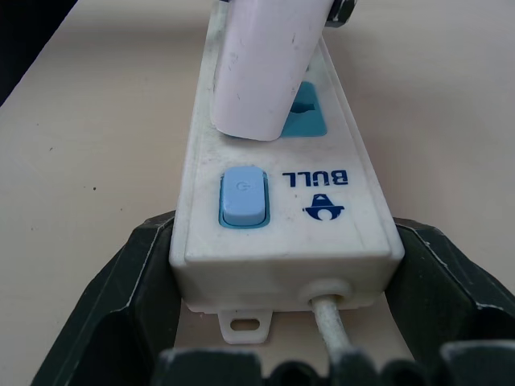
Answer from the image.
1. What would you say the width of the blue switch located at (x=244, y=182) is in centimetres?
1.1 cm
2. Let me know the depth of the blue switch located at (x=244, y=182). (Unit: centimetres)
8.2 cm
